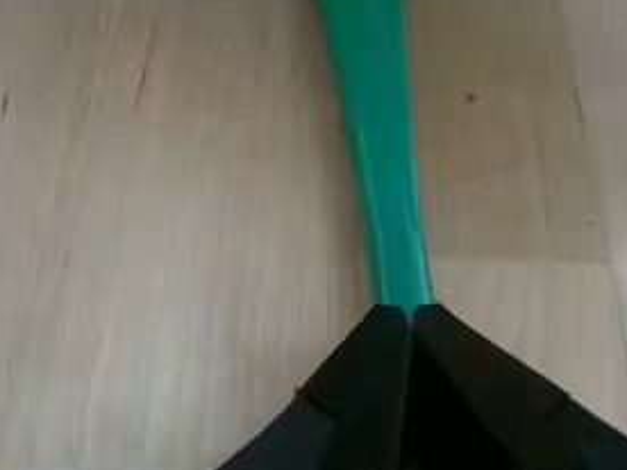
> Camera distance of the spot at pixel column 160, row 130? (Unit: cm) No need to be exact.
Its depth is about 13 cm.
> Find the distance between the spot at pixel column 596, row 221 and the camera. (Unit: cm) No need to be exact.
About 13 cm from the camera.
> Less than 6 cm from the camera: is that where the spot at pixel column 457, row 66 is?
No
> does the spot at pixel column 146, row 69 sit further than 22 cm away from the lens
No
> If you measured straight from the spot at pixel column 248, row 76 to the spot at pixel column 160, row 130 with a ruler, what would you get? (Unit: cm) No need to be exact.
Somewhere around 2 cm.
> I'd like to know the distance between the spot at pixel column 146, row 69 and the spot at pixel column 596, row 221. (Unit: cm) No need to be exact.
My estimate is 8 cm.
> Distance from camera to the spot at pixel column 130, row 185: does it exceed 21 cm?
No
